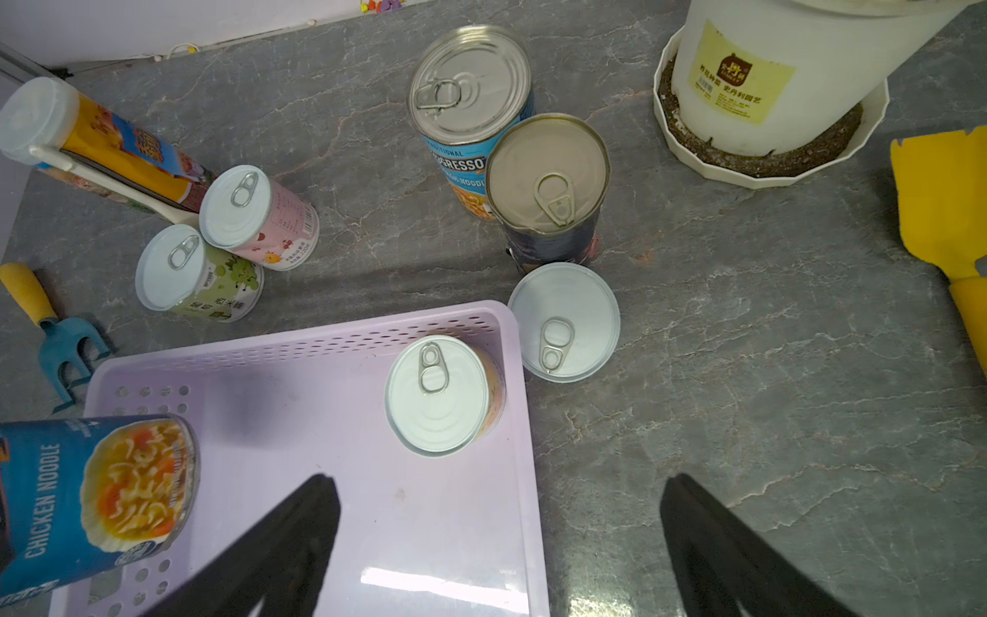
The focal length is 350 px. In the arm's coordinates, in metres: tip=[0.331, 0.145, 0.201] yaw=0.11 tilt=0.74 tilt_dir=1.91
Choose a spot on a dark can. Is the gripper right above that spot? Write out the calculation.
Dark can: at (550, 161)
Going straight down, the gripper lands at: (533, 447)
Error right in the image ≈ 0.015 m
Error up in the image ≈ 0.152 m
Image right, in the arm's axes = (cos(yaw), sin(yaw)) = (cos(0.11), sin(0.11)) = (0.994, 0.110)
Image up, in the arm's axes = (-sin(yaw), cos(yaw)) = (-0.110, 0.994)
Move = error right × image right + error up × image up = 0.015 × (0.994, 0.110) + 0.152 × (-0.110, 0.994) = (-0.002, 0.153) m
Goal = tip + move = (0.331, 0.145) + (-0.002, 0.153) = (0.329, 0.298) m
Length of the move = √((-0.002)² + 0.153²) = 0.153 m
Lined up (within 0.02 m)? 0.153 ≥ 0.02, so no
